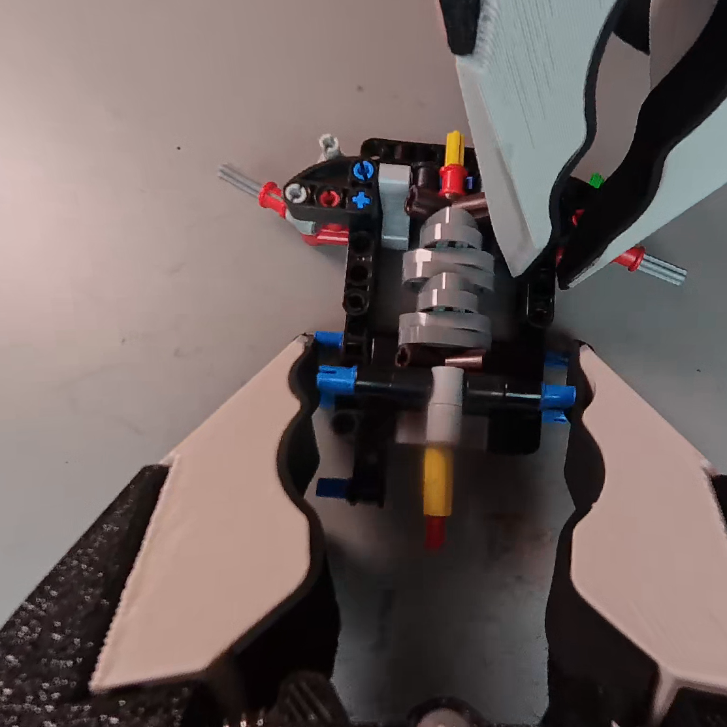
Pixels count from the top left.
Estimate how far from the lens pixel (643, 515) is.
8 centimeters

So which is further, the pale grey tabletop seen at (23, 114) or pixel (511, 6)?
The pale grey tabletop seen at (23, 114)

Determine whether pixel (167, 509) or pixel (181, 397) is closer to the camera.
Pixel (167, 509)

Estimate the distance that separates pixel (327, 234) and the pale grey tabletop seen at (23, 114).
10 centimeters

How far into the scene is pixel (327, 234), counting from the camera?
16 centimeters

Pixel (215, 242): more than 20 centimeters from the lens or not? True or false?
False

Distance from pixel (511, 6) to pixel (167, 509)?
9 centimeters

